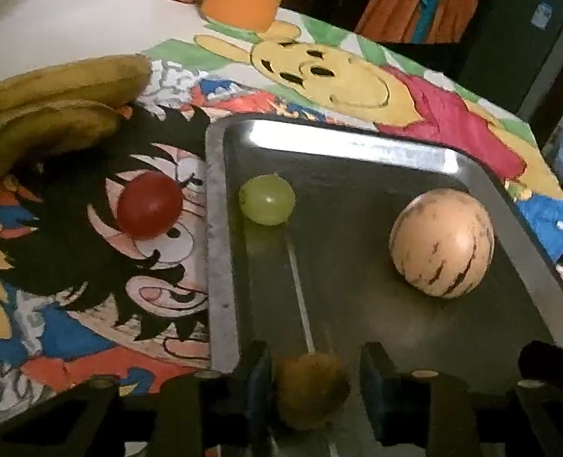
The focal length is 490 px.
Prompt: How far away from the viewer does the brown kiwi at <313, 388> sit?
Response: approx. 14.8 centimetres

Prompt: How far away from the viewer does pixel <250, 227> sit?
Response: approx. 24.5 centimetres

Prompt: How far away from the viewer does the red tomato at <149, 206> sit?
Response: approx. 20.7 centimetres

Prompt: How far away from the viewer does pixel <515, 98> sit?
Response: approx. 178.5 centimetres

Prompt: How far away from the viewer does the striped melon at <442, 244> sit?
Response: approx. 21.9 centimetres

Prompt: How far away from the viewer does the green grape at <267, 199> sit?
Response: approx. 24.0 centimetres

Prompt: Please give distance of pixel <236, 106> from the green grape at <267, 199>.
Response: approx. 12.1 centimetres

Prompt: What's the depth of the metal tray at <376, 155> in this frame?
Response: approx. 32.9 centimetres

